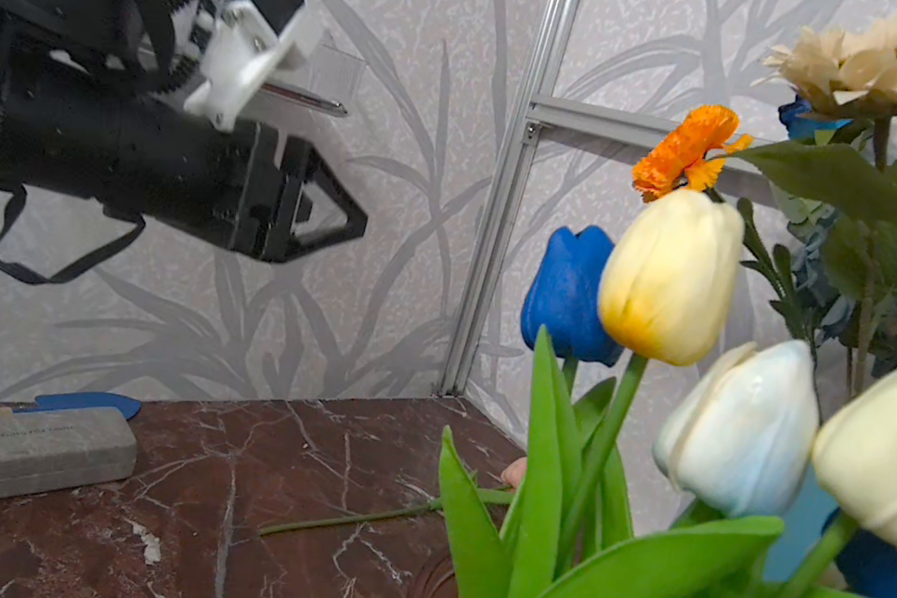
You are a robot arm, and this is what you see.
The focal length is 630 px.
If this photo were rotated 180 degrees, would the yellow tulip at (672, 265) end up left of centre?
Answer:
yes
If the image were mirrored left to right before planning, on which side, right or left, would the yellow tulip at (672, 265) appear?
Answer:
left
